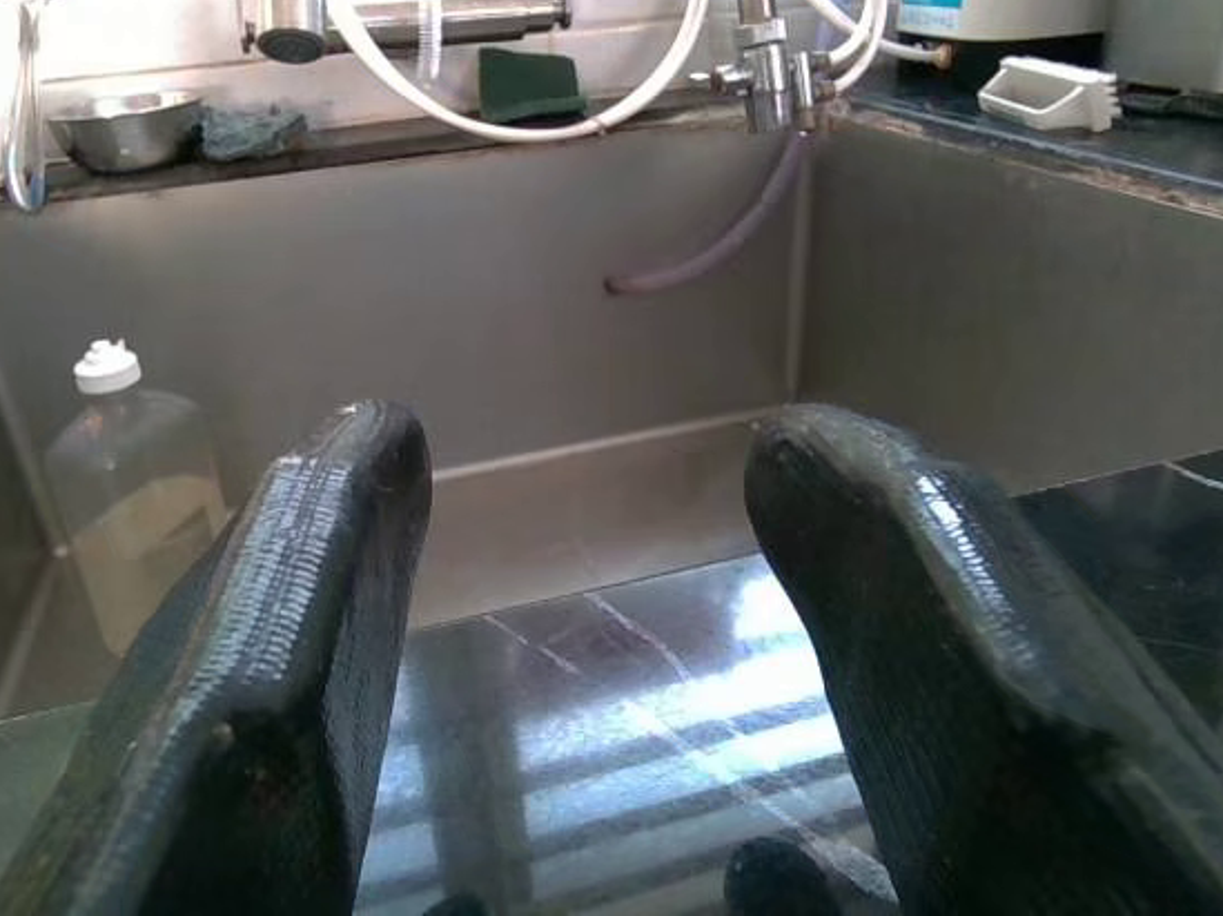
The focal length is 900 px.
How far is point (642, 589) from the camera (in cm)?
12.9
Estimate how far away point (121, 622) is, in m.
0.464
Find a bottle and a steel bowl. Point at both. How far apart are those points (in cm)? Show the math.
Bottle: at (132, 469), depth ≈ 44.1 cm
Steel bowl: at (125, 134), depth ≈ 47.5 cm
Offset in the image plane ≈ 17.4 cm
Depth offset = 47.5 - 44.1 = 3.4 cm
Distance = √(offset in the image plane² + depth offset²) = √(17.4² + 3.4²) = 17.7 cm
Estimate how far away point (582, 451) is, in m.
0.621
